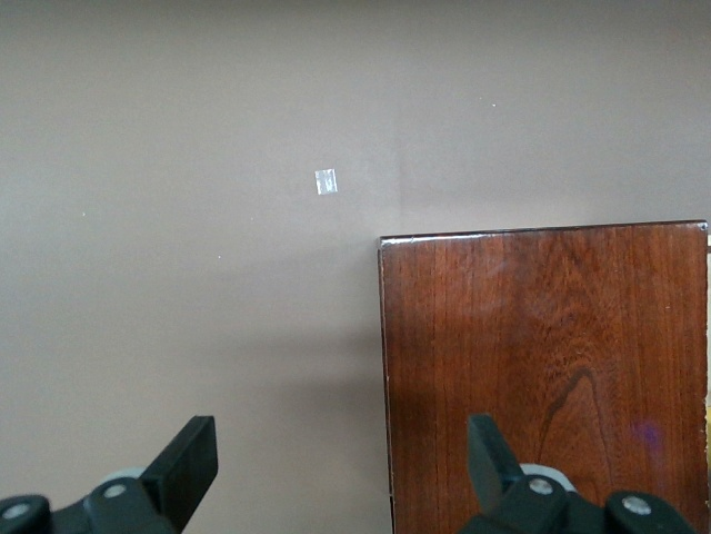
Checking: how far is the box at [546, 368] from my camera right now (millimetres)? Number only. 344
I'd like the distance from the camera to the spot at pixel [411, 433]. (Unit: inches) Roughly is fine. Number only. 14
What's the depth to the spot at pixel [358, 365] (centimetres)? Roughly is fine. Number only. 56
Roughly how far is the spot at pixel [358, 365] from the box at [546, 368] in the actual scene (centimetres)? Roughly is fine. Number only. 27
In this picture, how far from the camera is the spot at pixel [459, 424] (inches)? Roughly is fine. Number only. 14
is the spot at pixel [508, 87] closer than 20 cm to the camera No
